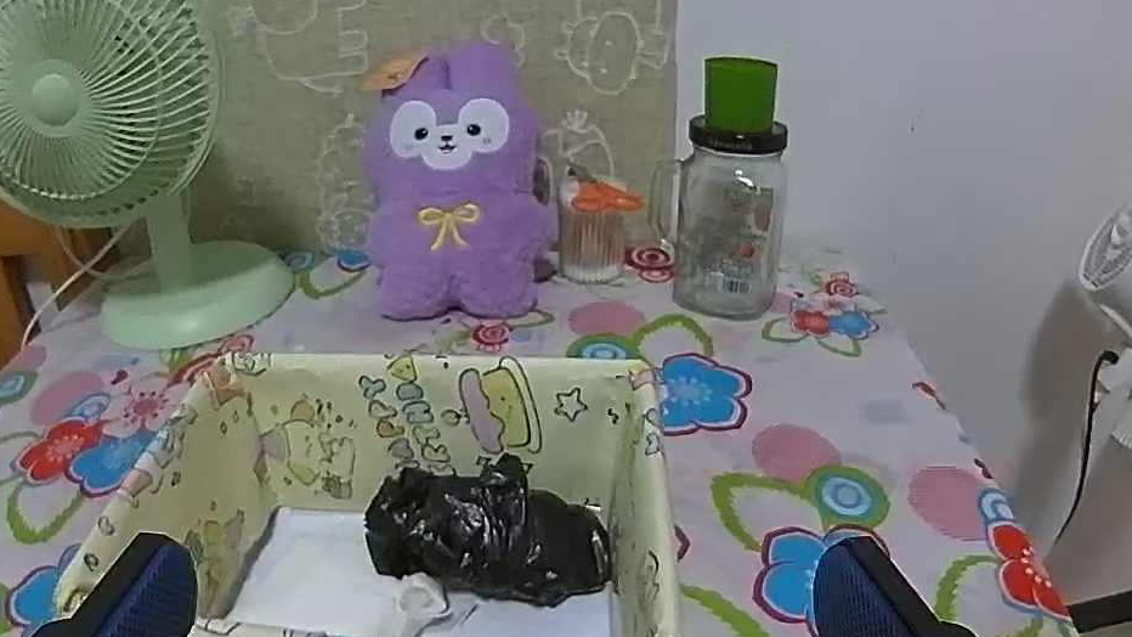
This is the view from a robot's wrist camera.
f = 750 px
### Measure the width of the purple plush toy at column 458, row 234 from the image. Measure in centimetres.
12

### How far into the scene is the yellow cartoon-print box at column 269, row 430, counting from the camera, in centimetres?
34

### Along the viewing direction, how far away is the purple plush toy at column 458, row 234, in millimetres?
535

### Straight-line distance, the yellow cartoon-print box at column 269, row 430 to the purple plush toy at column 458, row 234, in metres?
0.24

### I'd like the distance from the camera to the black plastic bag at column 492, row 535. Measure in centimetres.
29

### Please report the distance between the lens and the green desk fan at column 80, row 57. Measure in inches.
15

